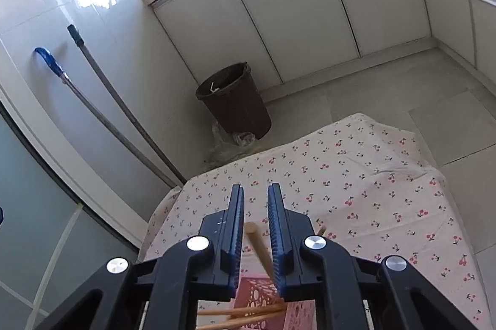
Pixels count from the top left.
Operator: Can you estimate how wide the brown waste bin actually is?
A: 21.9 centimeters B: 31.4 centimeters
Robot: A: 21.9 centimeters
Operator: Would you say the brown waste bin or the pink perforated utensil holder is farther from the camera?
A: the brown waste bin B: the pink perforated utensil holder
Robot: A: the brown waste bin
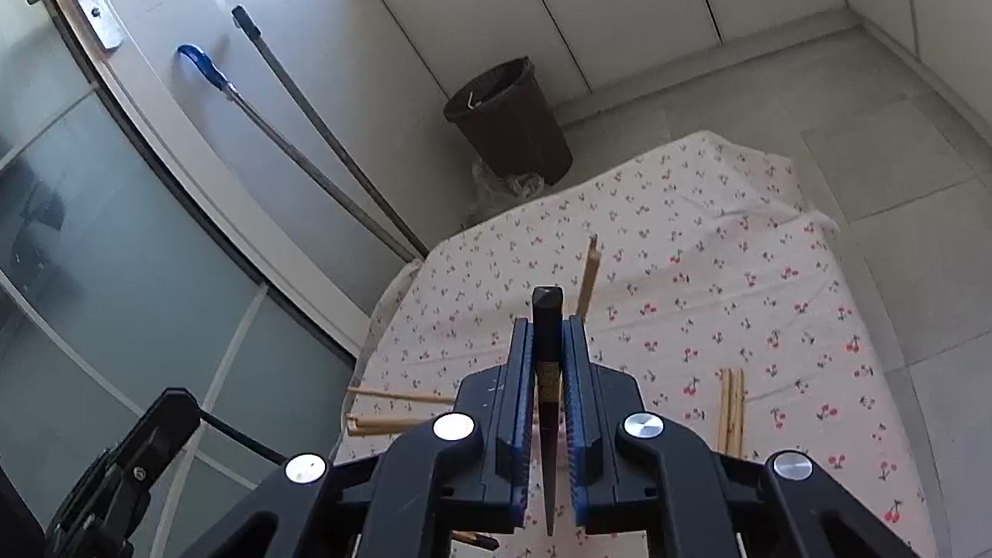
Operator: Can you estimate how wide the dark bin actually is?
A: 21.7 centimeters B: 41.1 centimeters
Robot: A: 21.7 centimeters
